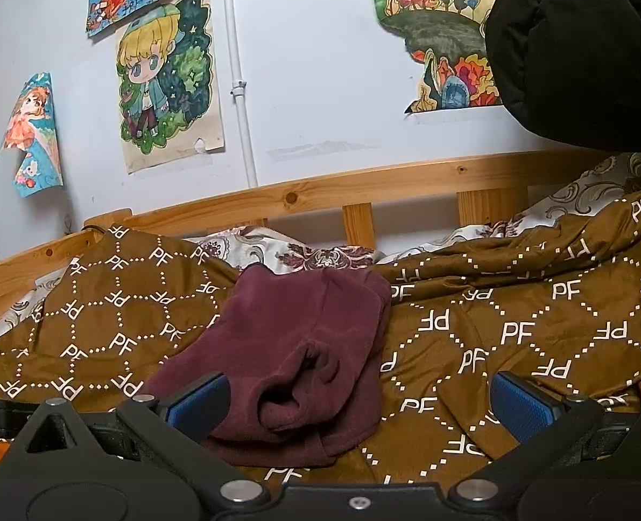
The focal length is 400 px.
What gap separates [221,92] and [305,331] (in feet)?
1.77

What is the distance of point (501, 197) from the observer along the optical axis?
0.59 metres

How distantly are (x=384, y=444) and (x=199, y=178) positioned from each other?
64.2cm

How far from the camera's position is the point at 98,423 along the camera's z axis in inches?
3.10

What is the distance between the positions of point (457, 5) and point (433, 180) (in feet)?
1.08

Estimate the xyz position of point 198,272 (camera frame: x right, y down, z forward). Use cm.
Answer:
(-18.9, 1.7, 60.4)

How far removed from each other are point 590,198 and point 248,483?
0.55 meters

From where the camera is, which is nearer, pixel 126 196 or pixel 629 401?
pixel 629 401

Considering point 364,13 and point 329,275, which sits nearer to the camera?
point 329,275

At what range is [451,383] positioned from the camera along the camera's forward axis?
1.114 ft

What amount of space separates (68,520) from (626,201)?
46.8cm

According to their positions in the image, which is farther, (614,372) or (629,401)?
(614,372)

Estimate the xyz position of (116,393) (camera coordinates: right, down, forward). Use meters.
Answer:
(-0.237, 0.147, 0.400)

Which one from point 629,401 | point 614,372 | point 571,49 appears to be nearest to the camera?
point 629,401

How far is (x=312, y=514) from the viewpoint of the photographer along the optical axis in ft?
0.16

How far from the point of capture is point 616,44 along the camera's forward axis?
0.26m

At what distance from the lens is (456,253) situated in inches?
18.31

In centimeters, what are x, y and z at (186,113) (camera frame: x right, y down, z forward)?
(-27.5, -29.6, 74.5)

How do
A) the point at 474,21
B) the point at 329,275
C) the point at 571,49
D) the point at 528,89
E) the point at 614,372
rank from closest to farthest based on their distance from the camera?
the point at 614,372 < the point at 571,49 < the point at 528,89 < the point at 329,275 < the point at 474,21

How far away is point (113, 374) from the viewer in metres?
0.42

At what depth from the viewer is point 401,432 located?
0.31 meters

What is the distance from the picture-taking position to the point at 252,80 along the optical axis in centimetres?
70.2

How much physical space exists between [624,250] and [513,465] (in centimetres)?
39.2
